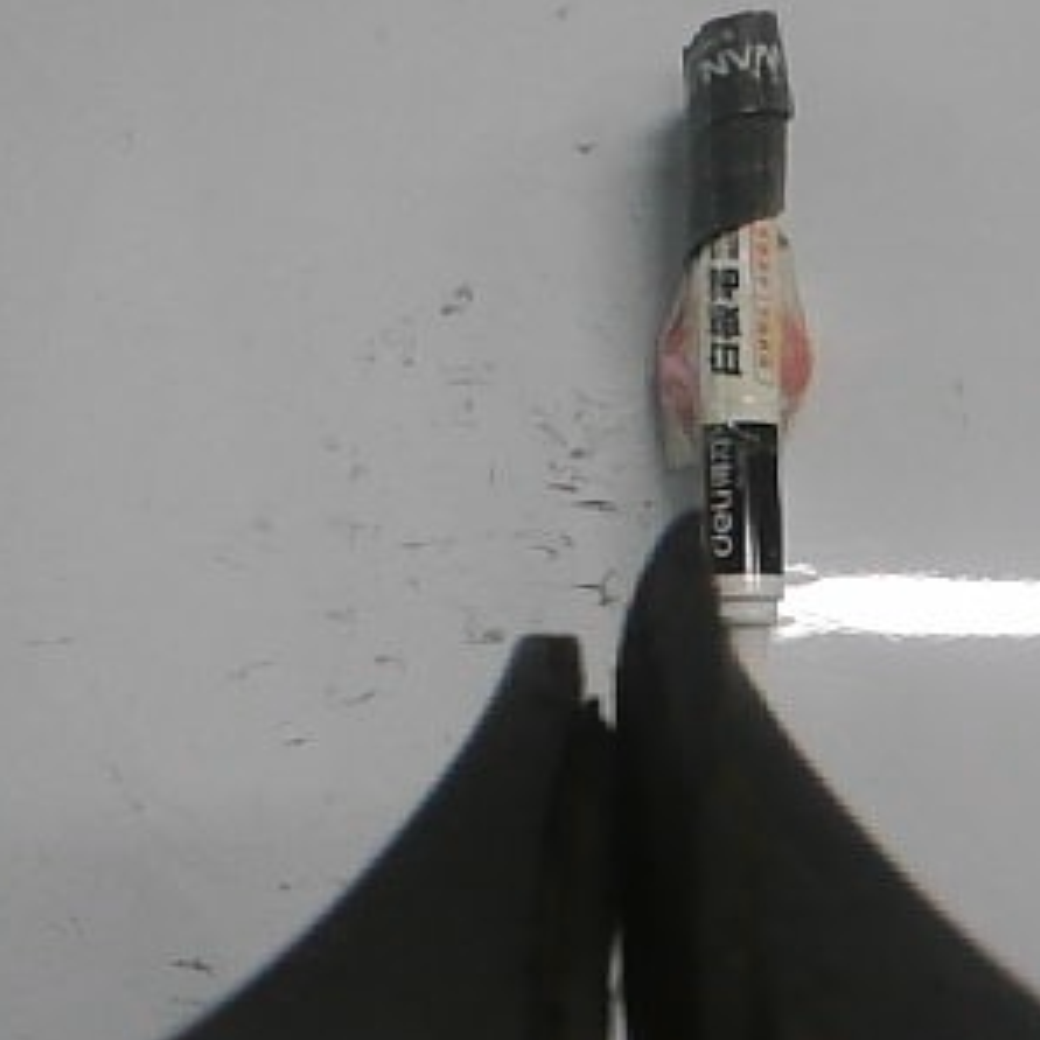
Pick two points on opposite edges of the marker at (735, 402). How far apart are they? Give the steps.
Actual size ≈ 11.5 cm
Edges: (735, 15), (735, 625)
Size in pixels = 625 - 15 = 610 px
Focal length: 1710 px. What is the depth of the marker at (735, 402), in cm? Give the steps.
Distance = focal length * actual size / size in pixels = 1710 * 11.5 / 610 = 32.2 cm
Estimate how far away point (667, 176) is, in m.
0.351
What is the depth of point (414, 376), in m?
0.344
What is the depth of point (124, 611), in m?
0.336
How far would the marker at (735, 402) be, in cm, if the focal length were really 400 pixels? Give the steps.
Distance = focal length * actual size / size in pixels = 400 * 11.5 / 610 = 7.5 cm
